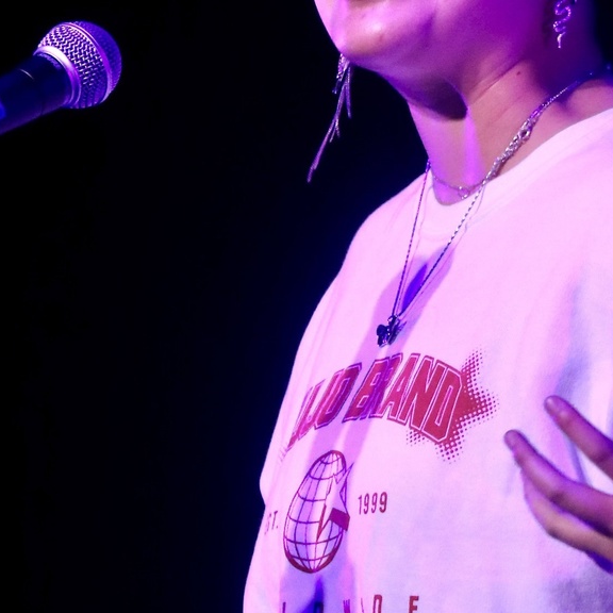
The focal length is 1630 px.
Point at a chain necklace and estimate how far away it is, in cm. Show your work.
Pixel: (462, 191)
Opposite edges: (375, 333), (606, 67)
Span in the image = sqrt((606 - 375)**2 + (333 - 67)**2) = 352 px
Actual span ~ 21.8 cm
Distance from the camera = focal length * actual span / span in the image = 1630 * 21.8 / 352 = 100.9 cm
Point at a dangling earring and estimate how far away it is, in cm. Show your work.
Pixel: (340, 104)
Opposite edges: (308, 182), (350, 60)
Span in the image = sqrt((350 - 308)**2 + (182 - 60)**2) = 129 px
Actual span ~ 8.8 cm
Distance from the camera = focal length * actual span / span in the image = 1630 * 8.8 / 129 = 111.2 cm
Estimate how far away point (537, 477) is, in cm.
70.1
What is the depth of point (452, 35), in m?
0.975
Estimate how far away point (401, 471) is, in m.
0.920
